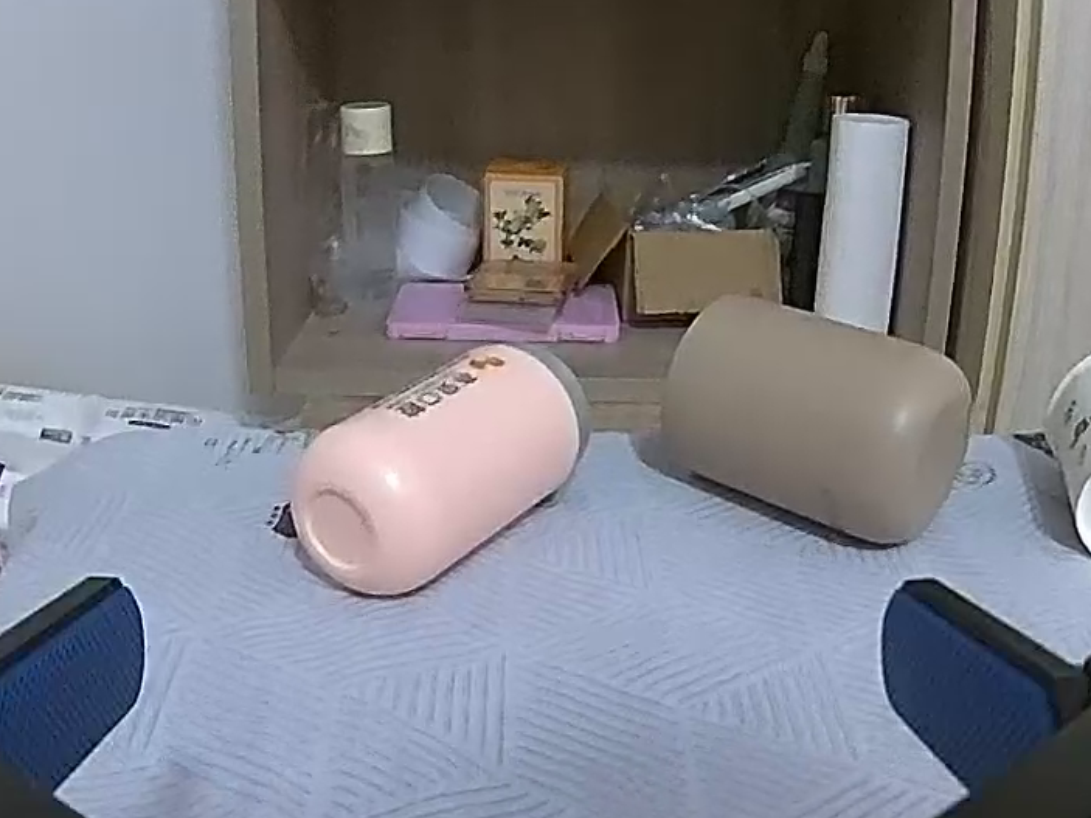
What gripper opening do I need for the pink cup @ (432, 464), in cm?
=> 6.1cm, roughly.
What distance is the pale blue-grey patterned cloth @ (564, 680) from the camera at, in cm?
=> Maybe 34.1cm.
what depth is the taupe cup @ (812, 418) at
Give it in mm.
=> 412mm.
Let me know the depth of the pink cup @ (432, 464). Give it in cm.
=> The depth is 37.4cm.
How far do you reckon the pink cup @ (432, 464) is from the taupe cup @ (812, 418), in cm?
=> About 14.2cm.
